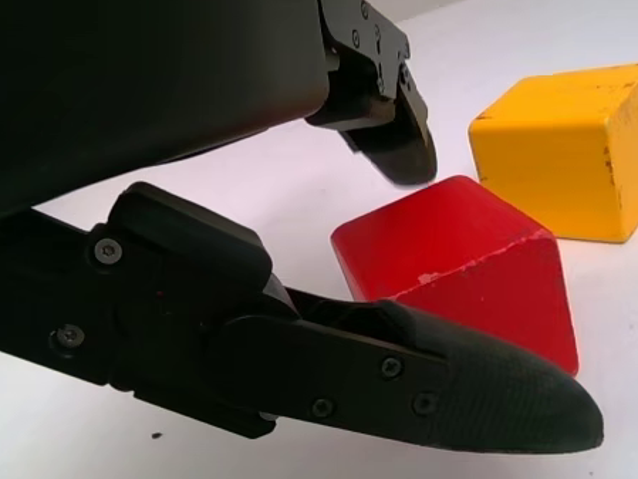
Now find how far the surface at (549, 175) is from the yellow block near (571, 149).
1.2 centimeters
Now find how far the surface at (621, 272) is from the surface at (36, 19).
17.6 centimeters
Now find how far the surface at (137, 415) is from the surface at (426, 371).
15.2 centimeters
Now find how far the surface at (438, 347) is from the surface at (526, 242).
5.2 centimeters
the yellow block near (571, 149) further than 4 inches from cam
Yep
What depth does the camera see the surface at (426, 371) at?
8.6 centimeters
